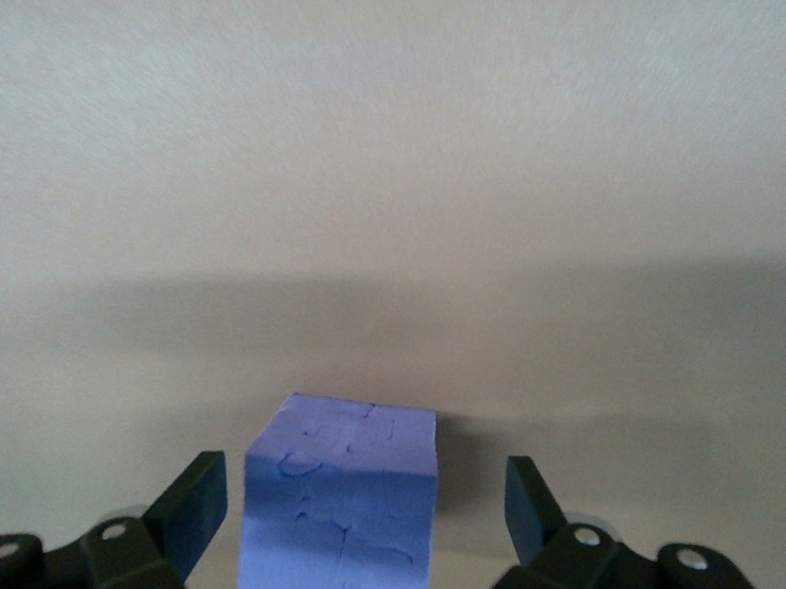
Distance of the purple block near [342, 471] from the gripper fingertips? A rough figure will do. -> 3 centimetres
